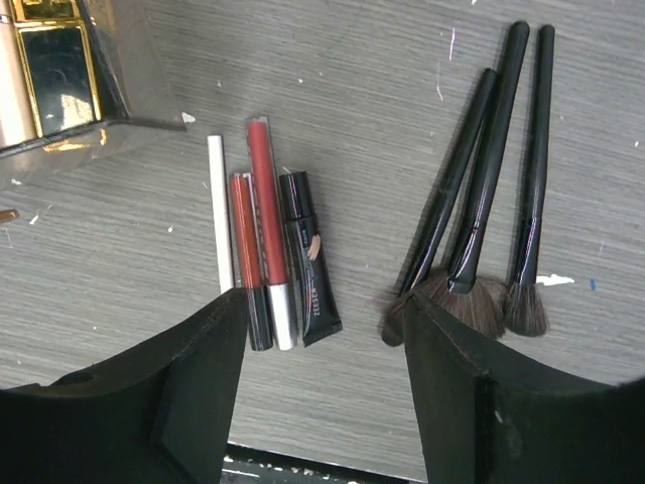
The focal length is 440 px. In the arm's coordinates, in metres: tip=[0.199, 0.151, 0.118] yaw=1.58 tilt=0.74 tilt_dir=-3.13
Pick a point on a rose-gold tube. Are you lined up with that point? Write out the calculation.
Rose-gold tube: at (5, 121)
Spot straight below the gripper: (325, 256)
Offset right in the picture ≈ -0.110 m
Offset up in the picture ≈ 0.061 m
Picture right, in the arm's axes = (cos(yaw), sin(yaw)) = (cos(1.58), sin(1.58)) = (-0.009, 1.000)
Picture up, in the arm's axes = (-sin(yaw), cos(yaw)) = (-1.000, -0.009)
Move = offset right * picture right + offset up * picture up = -0.110 * (-0.009, 1.000) + 0.061 * (-1.000, -0.009) = (-0.060, -0.111) m
Goal = tip + move = (0.199, 0.151) + (-0.060, -0.111) = (0.139, 0.040) m
Length of the move = sqrt((-0.060)^2 + (-0.111)^2) = 0.126 m
Lined up (within 0.02 m)? 0.126 >= 0.02, so no
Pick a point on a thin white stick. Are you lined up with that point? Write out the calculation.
Thin white stick: at (216, 141)
Spot straight below the gripper: (325, 256)
Offset right in the picture ≈ -0.060 m
Offset up in the picture ≈ 0.064 m
Picture right, in the arm's axes = (cos(yaw), sin(yaw)) = (cos(1.58), sin(1.58)) = (-0.009, 1.000)
Picture up, in the arm's axes = (-sin(yaw), cos(yaw)) = (-1.000, -0.009)
Move = offset right * picture right + offset up * picture up = -0.060 * (-0.009, 1.000) + 0.064 * (-1.000, -0.009) = (-0.063, -0.061) m
Goal = tip + move = (0.199, 0.151) + (-0.063, -0.061) = (0.136, 0.090) m
Length of the move = sqrt((-0.063)^2 + (-0.061)^2) = 0.088 m
Lined up (within 0.02 m)? 0.088 >= 0.02, so no
